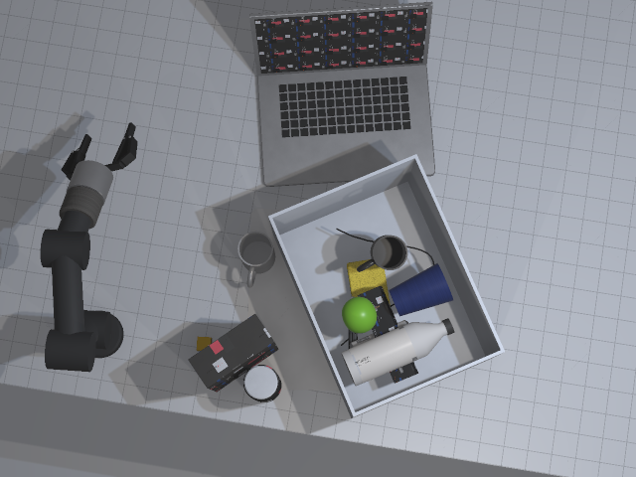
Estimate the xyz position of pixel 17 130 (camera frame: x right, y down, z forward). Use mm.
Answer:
(-617, -221, 2609)

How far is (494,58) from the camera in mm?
2625

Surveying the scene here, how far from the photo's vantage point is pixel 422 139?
2587 millimetres

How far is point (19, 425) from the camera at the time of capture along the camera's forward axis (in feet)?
10.442

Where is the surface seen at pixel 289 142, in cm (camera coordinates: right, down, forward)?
(-5.8, -19.5, 258.8)

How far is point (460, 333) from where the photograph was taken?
253.3cm

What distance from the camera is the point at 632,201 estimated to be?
2.576 metres

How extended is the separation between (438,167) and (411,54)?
0.773 ft

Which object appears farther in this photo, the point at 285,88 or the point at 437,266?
the point at 285,88

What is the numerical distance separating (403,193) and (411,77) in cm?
24.2

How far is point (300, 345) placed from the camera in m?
2.535

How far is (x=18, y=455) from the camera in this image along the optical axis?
3.171 m

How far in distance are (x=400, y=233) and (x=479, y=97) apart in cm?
32.6

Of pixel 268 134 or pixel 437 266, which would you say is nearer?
pixel 437 266

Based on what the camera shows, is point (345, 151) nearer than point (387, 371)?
No

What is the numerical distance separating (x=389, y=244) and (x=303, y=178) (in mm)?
250

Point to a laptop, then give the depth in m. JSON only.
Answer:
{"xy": [342, 91], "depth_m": 2.603}

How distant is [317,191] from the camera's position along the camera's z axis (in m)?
2.584
